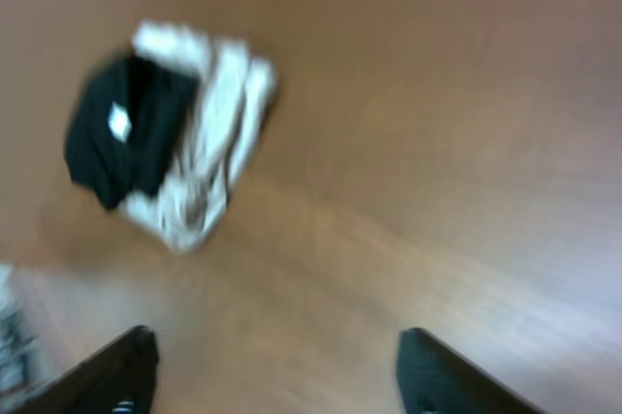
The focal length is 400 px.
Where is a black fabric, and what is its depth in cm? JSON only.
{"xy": [116, 166], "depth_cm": 53.0}
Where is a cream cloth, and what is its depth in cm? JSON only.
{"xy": [179, 216], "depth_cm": 51.5}
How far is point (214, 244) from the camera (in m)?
0.54
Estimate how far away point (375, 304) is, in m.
0.39
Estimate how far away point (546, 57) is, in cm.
36.8
